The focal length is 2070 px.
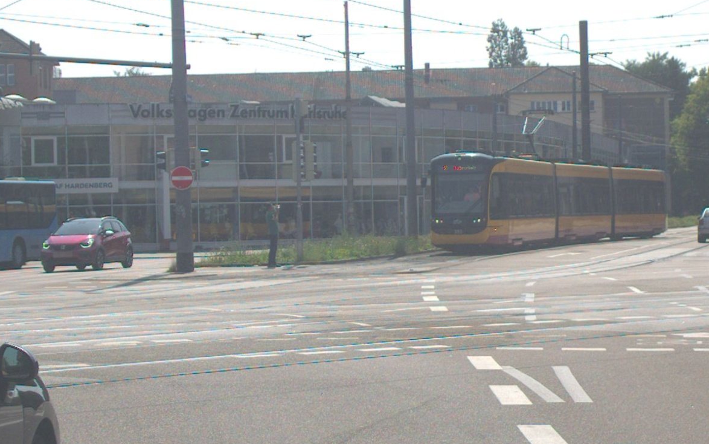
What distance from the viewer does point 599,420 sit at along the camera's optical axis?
15667 millimetres

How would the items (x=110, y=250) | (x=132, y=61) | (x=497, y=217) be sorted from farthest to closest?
1. (x=497, y=217)
2. (x=110, y=250)
3. (x=132, y=61)

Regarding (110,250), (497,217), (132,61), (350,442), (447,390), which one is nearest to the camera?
(350,442)

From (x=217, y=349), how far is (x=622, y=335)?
484 cm

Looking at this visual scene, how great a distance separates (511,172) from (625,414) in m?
53.8

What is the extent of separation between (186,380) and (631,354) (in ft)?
17.0

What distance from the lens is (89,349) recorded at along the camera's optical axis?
2316 cm

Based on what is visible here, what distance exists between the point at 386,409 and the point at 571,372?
341cm

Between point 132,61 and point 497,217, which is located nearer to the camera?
point 132,61

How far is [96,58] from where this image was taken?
178ft

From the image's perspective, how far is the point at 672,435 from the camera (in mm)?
14755

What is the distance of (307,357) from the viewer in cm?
2116

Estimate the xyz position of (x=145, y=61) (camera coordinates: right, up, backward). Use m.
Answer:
(-5.44, 4.15, -53.93)

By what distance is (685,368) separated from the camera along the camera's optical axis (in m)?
19.9

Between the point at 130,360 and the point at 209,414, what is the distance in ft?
16.7

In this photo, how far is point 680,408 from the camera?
16514mm

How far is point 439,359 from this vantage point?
20.6m

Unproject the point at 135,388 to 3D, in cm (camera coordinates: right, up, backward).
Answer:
(-188, -142, -1778)

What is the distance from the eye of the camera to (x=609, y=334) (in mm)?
23976

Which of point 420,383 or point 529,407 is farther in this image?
point 420,383

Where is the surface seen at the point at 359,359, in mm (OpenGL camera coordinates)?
(46, -1367, -20720)

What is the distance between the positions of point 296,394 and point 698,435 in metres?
4.17

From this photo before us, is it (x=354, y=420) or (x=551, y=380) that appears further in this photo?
(x=551, y=380)
